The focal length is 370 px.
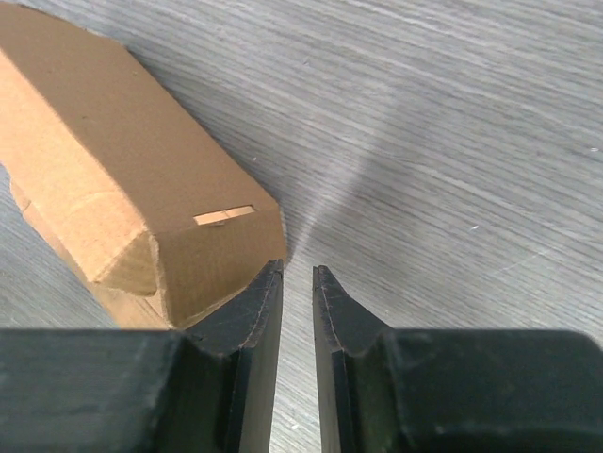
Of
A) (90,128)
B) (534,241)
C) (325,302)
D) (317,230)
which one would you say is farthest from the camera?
(317,230)

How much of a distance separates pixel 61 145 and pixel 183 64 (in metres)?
0.097

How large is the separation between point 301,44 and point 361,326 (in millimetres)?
135

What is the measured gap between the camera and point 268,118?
178 millimetres

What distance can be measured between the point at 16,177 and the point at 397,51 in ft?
0.482

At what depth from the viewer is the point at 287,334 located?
19.4 cm

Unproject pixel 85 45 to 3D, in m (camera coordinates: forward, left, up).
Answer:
(0.164, 0.098, 0.081)

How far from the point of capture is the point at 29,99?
11.8 cm

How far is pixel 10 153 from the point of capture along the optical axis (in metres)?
0.117

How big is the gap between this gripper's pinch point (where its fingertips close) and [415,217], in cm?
5.7

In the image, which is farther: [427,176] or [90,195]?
[427,176]

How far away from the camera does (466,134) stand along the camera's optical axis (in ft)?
0.487

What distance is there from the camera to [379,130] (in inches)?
6.33

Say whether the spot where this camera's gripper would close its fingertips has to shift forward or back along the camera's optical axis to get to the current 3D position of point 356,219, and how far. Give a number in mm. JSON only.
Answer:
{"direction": "forward", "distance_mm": 21}

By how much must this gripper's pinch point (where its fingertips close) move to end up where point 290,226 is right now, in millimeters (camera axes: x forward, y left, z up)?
(34, 3, 18)

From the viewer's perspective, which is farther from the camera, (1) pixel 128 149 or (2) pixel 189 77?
(2) pixel 189 77

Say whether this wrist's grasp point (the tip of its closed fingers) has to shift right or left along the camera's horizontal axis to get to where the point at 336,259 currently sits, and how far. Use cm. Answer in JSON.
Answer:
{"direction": "right", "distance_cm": 1.9}

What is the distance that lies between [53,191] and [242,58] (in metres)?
0.107

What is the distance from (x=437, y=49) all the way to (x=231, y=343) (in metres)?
0.139

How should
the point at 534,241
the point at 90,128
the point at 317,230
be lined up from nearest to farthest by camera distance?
the point at 90,128, the point at 534,241, the point at 317,230

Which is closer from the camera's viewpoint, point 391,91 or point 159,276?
point 159,276

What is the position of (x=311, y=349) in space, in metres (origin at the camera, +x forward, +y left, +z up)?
(0.191, -0.004, -0.064)

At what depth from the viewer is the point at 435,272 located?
16.2 cm

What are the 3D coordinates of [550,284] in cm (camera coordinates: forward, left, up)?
(14.6, -9.9, -2.3)

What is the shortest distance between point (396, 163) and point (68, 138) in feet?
0.403

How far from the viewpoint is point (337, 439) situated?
71 millimetres

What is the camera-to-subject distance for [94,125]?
0.126 meters
